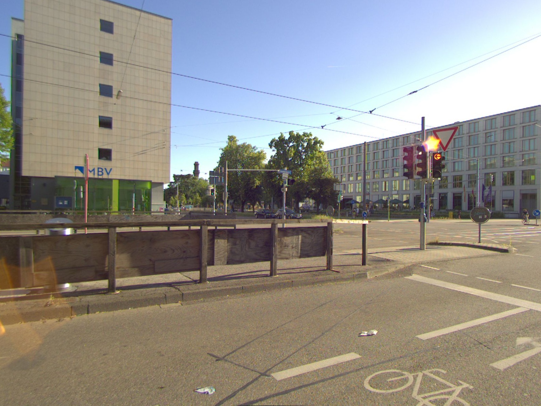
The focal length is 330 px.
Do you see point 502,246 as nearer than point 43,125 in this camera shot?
Yes

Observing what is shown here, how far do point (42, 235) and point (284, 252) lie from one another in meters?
4.02

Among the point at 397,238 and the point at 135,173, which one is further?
the point at 135,173

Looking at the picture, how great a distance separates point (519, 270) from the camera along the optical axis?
784 centimetres

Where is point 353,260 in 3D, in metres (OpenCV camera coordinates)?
(2.08, 1.39, 8.35)

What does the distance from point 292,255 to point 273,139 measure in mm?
61437

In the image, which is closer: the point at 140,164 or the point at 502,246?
the point at 502,246

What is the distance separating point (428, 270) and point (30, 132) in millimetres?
37659

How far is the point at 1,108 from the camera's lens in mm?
27766

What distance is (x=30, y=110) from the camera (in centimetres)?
3260

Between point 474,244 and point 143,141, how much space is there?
3460 centimetres

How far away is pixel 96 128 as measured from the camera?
35.4 meters

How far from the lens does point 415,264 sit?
829cm

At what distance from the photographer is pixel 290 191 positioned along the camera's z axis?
220 ft

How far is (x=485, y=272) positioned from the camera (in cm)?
753

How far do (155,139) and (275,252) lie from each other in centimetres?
3554

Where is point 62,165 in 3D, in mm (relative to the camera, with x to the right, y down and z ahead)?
(-21138, -3623, 33877)

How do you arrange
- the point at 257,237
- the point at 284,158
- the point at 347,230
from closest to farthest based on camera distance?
the point at 257,237 < the point at 347,230 < the point at 284,158

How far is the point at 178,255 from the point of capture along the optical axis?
18.3 ft

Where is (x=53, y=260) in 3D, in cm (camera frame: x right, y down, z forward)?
(-306, 77, 471)

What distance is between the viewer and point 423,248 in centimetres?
1093

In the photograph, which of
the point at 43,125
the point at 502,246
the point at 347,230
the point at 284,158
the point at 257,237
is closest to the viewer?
the point at 257,237

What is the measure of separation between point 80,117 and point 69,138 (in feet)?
7.82
